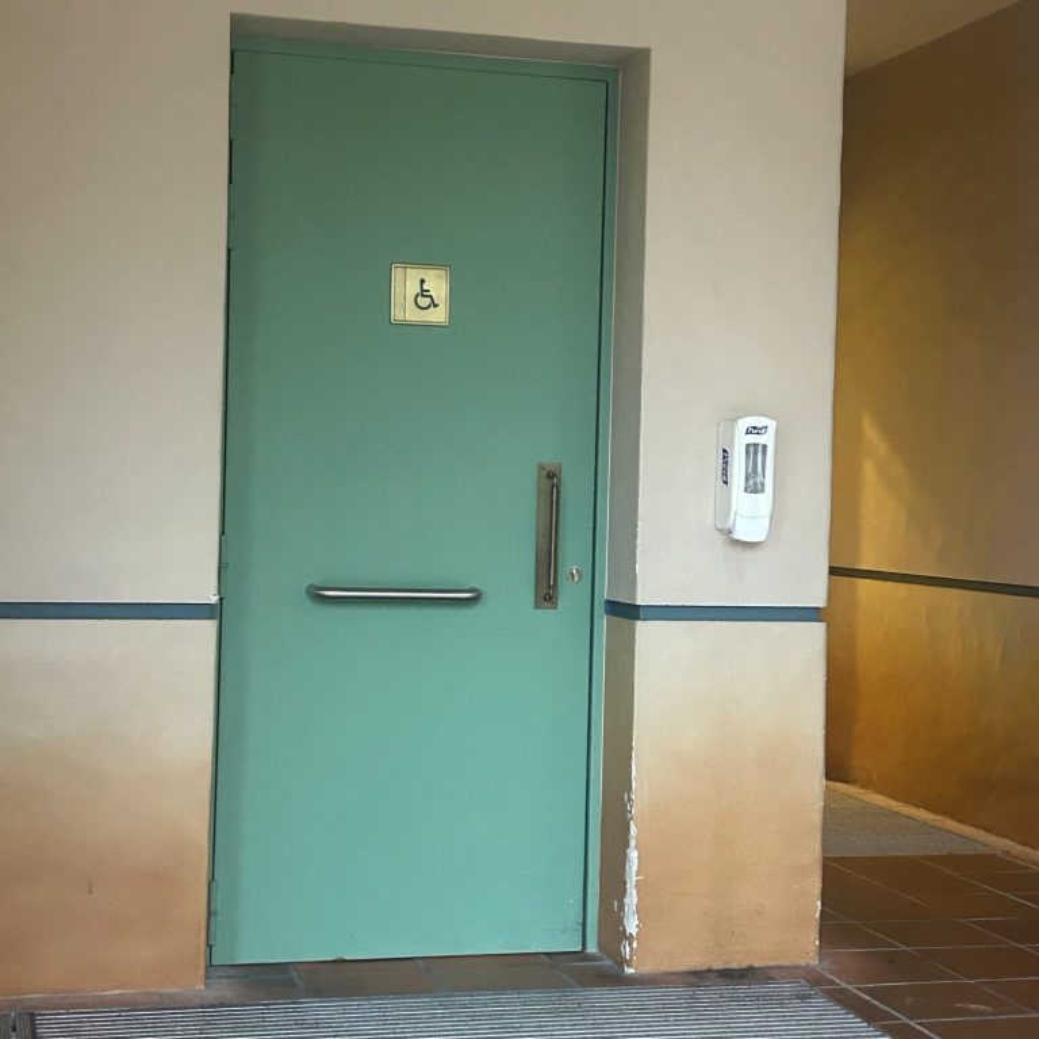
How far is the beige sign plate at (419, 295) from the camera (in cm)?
433.6
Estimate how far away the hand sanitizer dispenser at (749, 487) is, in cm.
425.0
